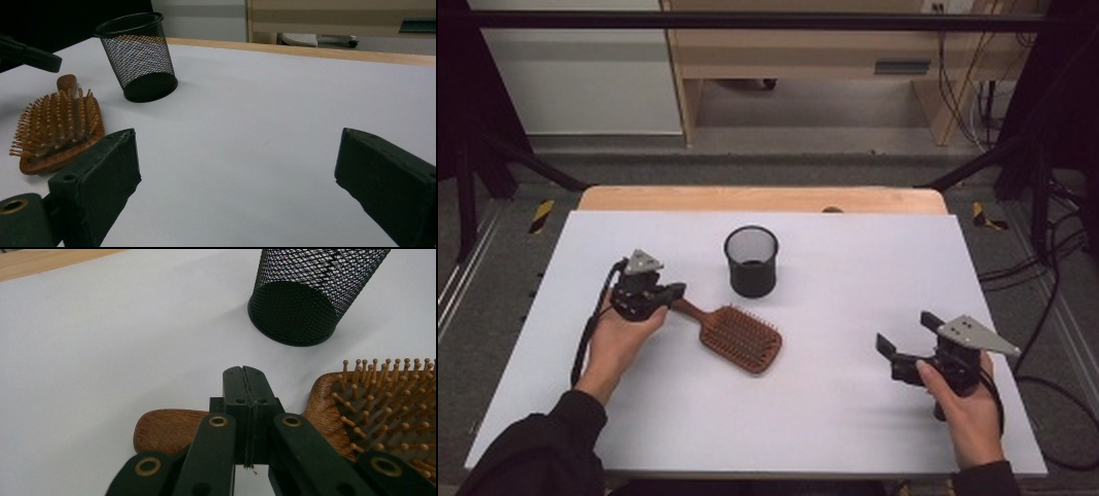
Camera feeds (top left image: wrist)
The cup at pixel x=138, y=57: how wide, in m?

0.076 metres

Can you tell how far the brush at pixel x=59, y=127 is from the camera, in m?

0.235 metres

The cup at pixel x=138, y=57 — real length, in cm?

12.5 centimetres

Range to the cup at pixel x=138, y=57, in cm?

28.1 centimetres

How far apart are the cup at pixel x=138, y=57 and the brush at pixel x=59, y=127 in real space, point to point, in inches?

4.7 inches

